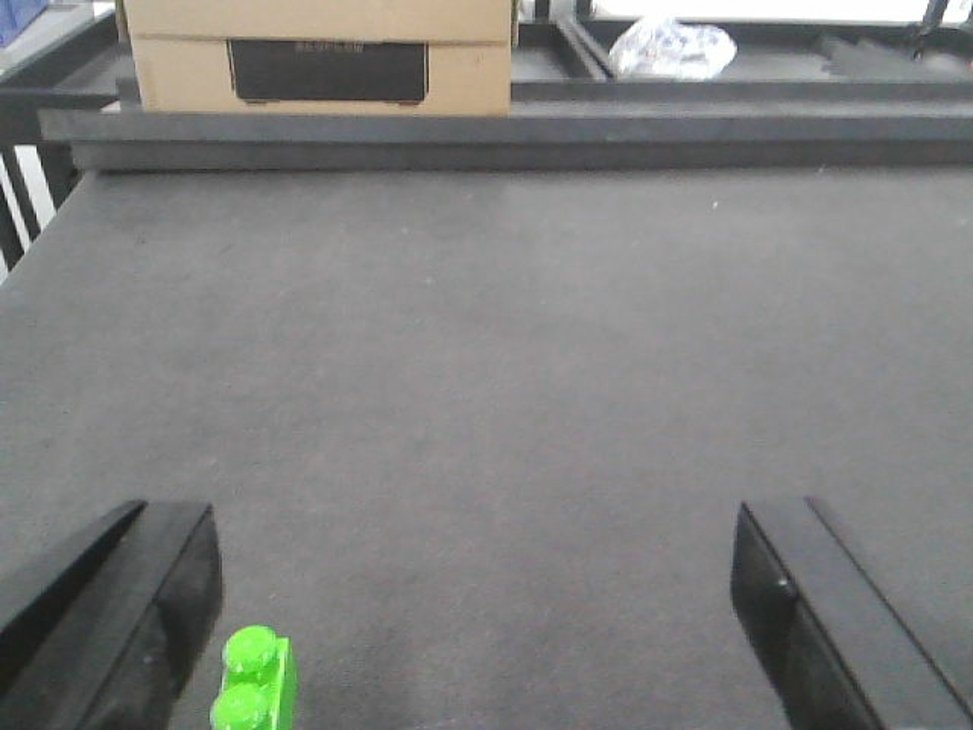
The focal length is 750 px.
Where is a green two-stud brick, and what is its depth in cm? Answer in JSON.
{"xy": [256, 686], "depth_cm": 38.7}
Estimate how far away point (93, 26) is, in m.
1.464
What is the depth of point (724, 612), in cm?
46.6
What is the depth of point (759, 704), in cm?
41.8
